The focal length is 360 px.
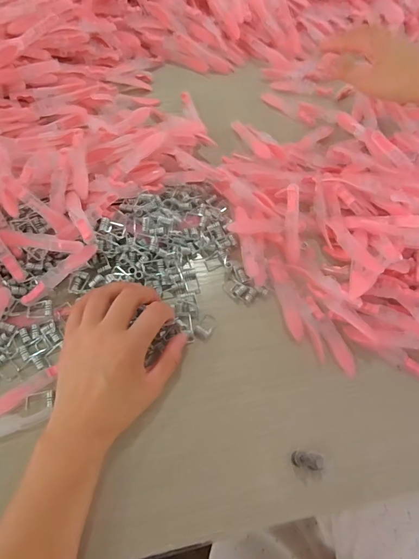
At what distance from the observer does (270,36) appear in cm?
46.8

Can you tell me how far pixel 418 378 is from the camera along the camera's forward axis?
321 millimetres

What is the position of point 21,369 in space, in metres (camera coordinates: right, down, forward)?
(-0.165, 0.079, 0.319)

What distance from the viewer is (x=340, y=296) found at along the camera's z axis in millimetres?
329

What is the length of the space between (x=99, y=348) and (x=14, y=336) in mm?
107

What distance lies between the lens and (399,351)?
0.322 metres

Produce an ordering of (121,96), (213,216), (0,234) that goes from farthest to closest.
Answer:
(121,96)
(213,216)
(0,234)

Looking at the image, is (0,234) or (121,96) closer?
(0,234)

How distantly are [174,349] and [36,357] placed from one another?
0.123 m

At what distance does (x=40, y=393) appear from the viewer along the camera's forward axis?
31.0cm

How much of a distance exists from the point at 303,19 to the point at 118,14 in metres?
0.239

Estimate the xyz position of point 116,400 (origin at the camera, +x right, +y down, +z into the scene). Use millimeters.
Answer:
(-70, 91, 274)

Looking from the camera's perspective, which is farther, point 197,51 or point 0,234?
point 197,51

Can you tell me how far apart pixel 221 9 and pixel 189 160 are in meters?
0.235

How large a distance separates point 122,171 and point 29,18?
217 mm

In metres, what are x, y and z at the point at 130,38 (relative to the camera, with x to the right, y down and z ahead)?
(-0.099, -0.303, 0.456)

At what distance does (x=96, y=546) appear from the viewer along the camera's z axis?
270mm

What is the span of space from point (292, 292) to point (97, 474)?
220mm

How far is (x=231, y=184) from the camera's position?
364 millimetres

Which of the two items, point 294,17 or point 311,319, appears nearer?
point 311,319

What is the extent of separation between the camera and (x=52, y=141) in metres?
0.372

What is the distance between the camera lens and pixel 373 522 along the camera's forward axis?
358 mm

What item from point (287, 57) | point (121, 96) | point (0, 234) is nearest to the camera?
point (0, 234)
